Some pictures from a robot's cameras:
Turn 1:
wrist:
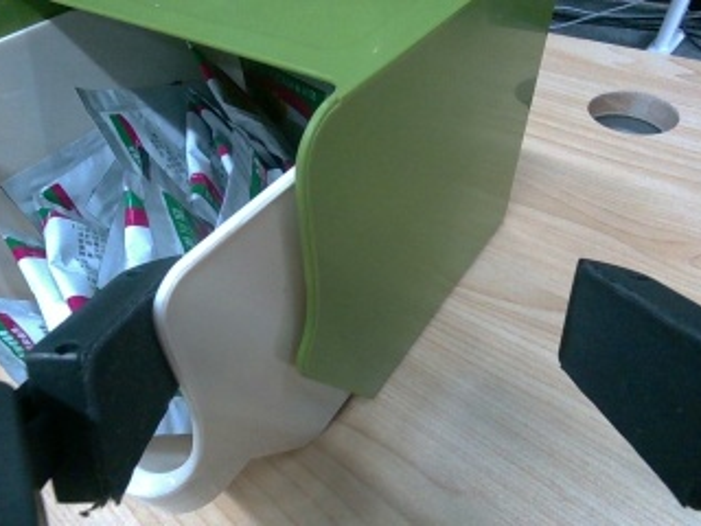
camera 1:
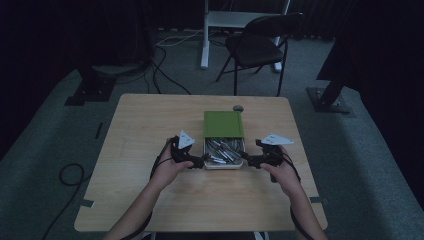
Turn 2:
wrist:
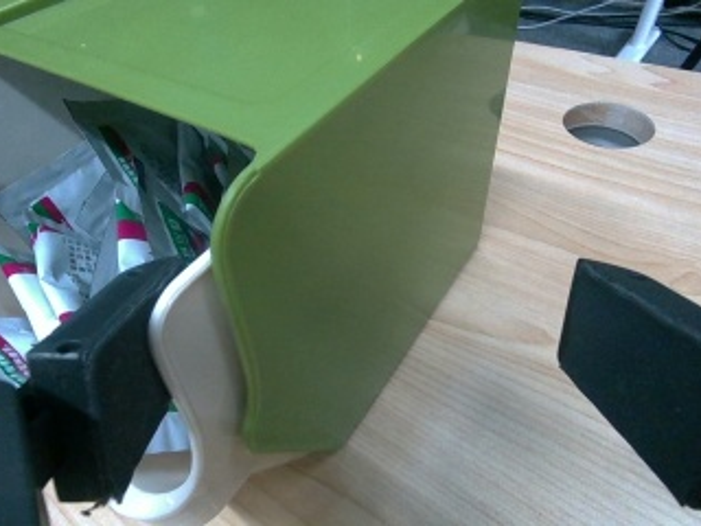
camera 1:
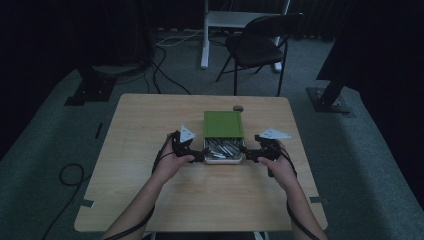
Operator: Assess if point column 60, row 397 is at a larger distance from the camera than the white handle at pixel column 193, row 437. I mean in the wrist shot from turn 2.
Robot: no
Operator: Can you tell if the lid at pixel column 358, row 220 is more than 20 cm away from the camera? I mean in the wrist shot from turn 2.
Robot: no
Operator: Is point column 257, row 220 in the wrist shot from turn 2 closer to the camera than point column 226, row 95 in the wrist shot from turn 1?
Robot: yes
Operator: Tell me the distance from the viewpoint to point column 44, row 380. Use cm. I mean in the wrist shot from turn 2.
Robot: 6.0 cm
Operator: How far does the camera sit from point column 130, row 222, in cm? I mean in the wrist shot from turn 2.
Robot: 16.3 cm
